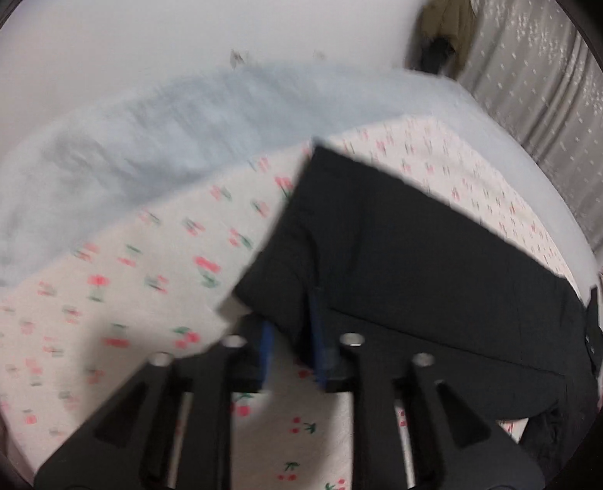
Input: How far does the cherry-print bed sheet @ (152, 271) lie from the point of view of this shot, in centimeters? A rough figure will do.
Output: 12
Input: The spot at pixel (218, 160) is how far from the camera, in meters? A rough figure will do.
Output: 0.17
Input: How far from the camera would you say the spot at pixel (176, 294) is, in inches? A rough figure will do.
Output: 4
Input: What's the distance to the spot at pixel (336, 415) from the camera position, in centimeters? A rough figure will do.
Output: 10
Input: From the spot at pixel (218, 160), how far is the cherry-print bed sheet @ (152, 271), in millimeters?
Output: 100
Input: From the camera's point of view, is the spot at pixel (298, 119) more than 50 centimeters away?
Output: no
